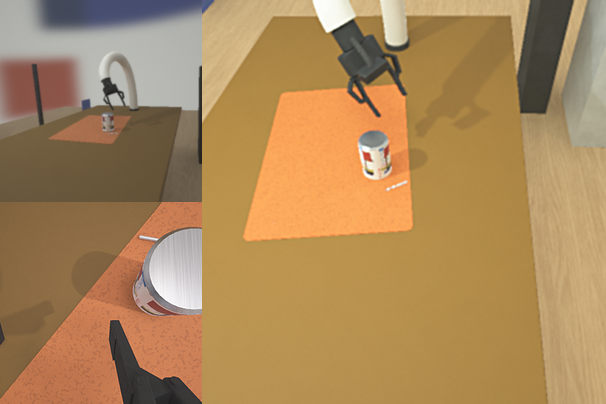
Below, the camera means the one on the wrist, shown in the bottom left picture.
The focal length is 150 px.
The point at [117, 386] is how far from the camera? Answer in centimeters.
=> 22.7 cm.
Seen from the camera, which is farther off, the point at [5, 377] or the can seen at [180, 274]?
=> The point at [5, 377].
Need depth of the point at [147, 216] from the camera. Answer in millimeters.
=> 250 mm.
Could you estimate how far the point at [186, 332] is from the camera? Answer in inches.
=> 8.8 in.
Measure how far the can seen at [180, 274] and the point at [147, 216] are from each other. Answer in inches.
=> 6.6 in.
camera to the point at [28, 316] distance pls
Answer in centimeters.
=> 25.7 cm.
